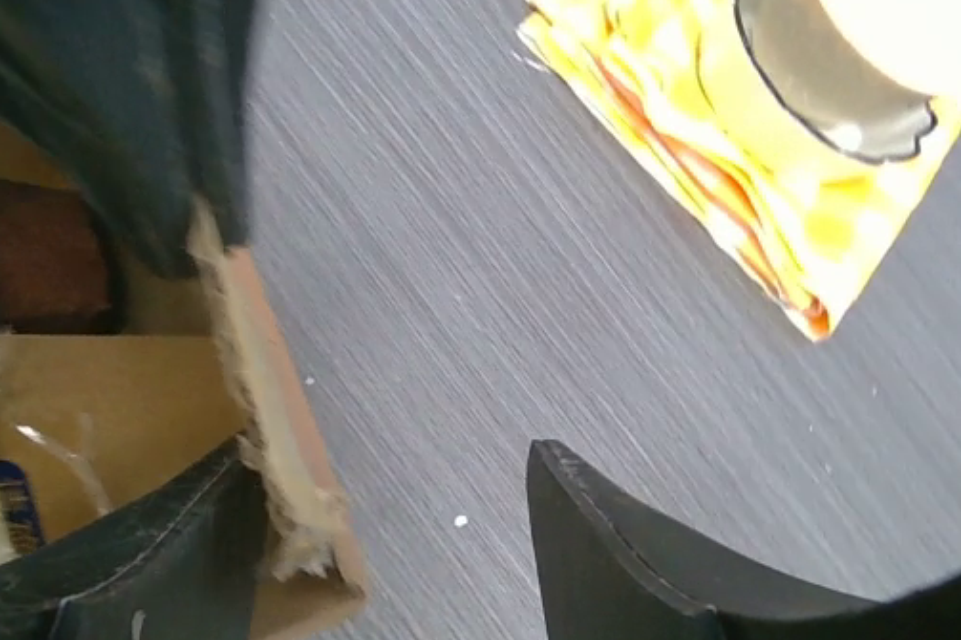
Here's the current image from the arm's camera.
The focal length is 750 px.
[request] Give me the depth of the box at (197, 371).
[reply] Roughly 170 millimetres.
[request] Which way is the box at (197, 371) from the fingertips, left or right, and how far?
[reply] From here, 46 millimetres to the left.
